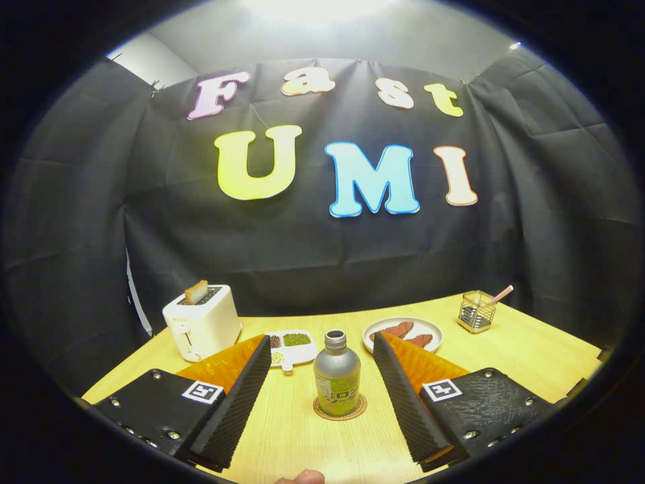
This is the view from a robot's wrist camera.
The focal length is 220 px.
Of the spot at pixel (x=190, y=296) and the spot at pixel (x=427, y=283), the shallower in depth is the spot at pixel (x=190, y=296).
Measured in 3D, the distance from the spot at pixel (x=447, y=253) to the spot at pixel (x=304, y=242) is 57.7 cm.
From the viewpoint of this photo, the spot at pixel (x=447, y=253) is 79.8 cm away.
As the crow flies, the spot at pixel (x=310, y=343) to the spot at pixel (x=190, y=296) is 28.8 cm.
